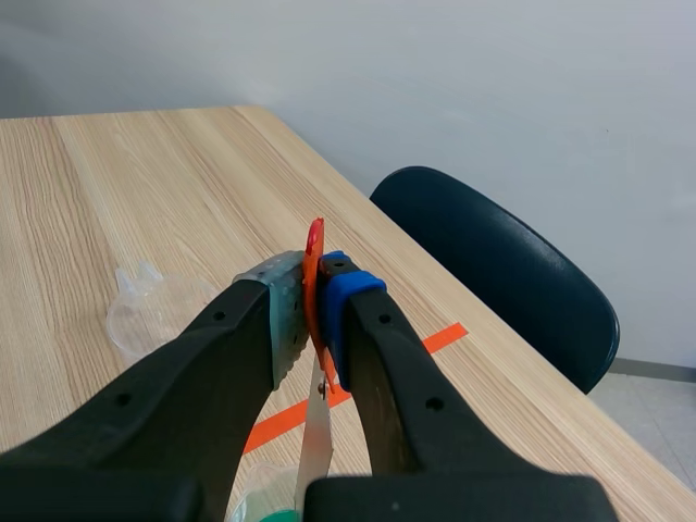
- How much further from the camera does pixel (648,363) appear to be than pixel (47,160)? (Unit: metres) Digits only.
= 0.895
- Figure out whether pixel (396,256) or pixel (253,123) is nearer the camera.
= pixel (396,256)
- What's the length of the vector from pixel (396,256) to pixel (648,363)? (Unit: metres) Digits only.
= 1.389
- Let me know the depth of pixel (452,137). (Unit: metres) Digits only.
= 0.965
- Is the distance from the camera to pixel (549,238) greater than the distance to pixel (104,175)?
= Yes.
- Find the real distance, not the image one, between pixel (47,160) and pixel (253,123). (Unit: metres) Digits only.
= 0.365
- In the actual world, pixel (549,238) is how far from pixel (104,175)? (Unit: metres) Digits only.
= 1.050
